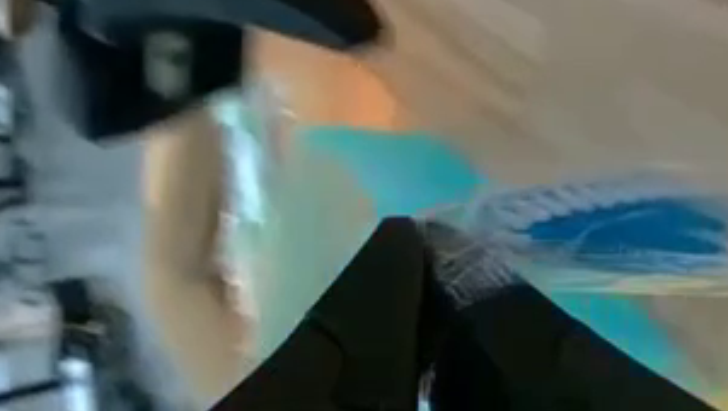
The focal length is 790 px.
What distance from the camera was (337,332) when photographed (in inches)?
2.84

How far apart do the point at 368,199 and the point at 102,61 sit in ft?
0.45

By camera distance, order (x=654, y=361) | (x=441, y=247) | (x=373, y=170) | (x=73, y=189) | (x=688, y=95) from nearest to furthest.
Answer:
(x=441, y=247), (x=688, y=95), (x=654, y=361), (x=373, y=170), (x=73, y=189)

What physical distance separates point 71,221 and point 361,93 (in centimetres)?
422.6

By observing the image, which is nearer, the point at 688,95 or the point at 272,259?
the point at 688,95

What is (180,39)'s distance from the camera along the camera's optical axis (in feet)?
0.71

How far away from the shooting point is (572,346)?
0.07 m

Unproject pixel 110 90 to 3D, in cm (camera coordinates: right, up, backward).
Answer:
(-6.9, 3.1, -21.1)

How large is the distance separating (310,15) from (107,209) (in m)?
3.85

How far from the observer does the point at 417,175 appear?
0.34m

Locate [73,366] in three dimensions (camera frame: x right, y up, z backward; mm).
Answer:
(-1475, -809, -4072)

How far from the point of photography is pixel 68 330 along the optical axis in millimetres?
4058

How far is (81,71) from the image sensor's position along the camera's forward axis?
0.20 metres

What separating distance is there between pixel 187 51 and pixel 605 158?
16.3cm

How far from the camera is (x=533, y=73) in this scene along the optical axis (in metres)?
0.32

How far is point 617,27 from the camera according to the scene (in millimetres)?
281

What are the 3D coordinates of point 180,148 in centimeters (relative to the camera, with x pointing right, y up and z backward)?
(-13.3, 4.2, -56.6)

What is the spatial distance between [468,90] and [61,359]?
4158 mm

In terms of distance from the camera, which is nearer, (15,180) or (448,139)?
(448,139)

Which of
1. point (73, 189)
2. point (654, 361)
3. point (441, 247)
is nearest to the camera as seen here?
point (441, 247)

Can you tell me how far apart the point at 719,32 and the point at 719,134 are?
0.03 metres

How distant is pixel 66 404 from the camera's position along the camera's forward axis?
401.7 centimetres

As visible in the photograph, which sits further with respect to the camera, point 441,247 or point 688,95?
point 688,95
